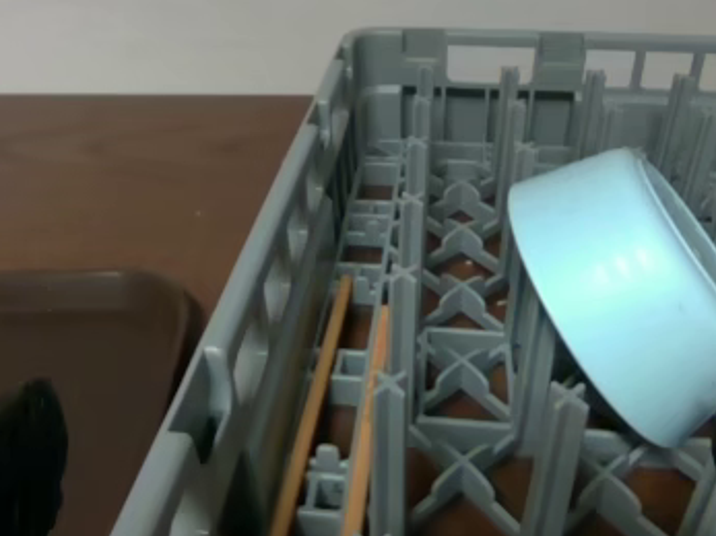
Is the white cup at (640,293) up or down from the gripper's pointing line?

Down.

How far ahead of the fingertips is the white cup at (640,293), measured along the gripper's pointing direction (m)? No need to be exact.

0.12m.

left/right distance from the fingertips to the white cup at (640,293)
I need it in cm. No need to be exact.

9cm to the right.

